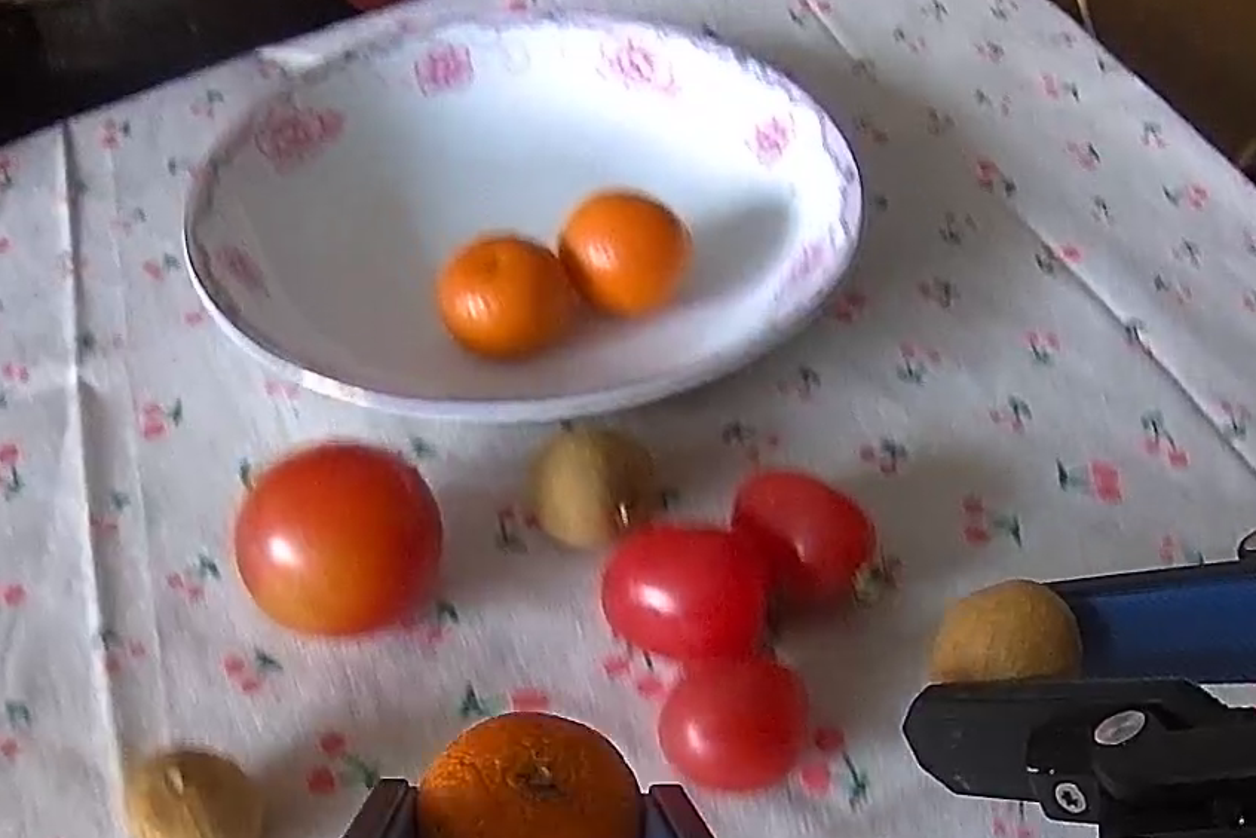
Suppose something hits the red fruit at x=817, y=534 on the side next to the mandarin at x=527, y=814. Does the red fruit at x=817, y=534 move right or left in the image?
right
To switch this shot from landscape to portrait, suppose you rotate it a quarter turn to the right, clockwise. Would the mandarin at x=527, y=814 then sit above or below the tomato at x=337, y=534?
below
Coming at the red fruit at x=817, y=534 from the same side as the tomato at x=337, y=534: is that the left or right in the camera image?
left
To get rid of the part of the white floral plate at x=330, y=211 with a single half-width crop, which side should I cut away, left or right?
left
